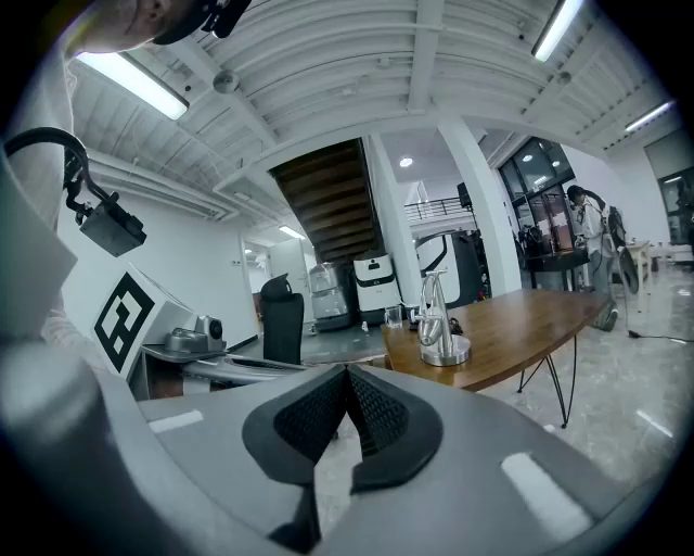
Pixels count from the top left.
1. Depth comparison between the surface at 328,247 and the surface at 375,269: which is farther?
The surface at 328,247
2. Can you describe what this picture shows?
A fisheye view from a gripper shows a bright, white-ceilinged workspace with a wooden table holding a metal stand, a black office chair, large machines near a staircase, and a person standing on the right.
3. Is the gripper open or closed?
Closed or nearly so, with the fingertips meeting
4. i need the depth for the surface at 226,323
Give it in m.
2.12 m
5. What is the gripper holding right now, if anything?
Nothing that can be seen
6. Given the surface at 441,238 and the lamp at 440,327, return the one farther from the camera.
The surface at 441,238
